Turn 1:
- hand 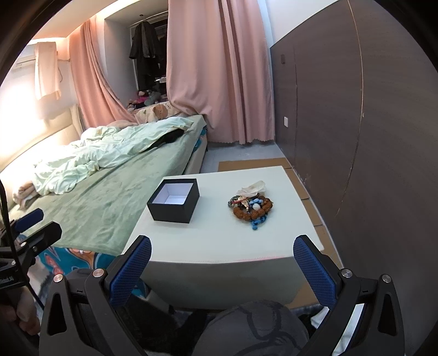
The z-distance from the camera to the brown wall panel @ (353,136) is 54 centimeters.
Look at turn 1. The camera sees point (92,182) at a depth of 71 centimeters.
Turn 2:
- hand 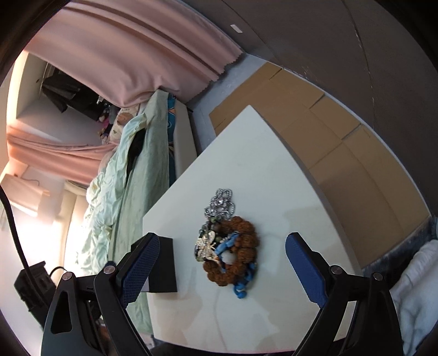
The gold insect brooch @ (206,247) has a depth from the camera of 22 centimeters.
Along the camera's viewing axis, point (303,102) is 71 centimeters out.
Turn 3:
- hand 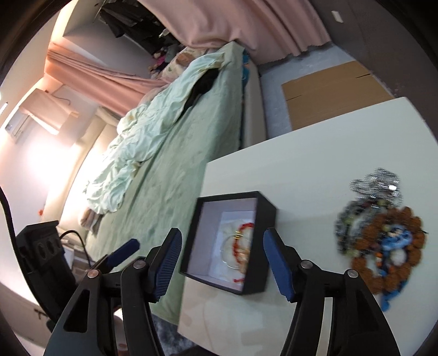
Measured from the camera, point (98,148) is 179 centimeters away.
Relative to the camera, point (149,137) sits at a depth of 72 centimeters.
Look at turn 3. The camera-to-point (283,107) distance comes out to 96 centimeters.
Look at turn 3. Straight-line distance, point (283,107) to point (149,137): 84 centimeters.
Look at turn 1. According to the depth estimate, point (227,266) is 31 centimeters from the camera.
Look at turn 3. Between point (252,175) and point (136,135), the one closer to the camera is point (252,175).
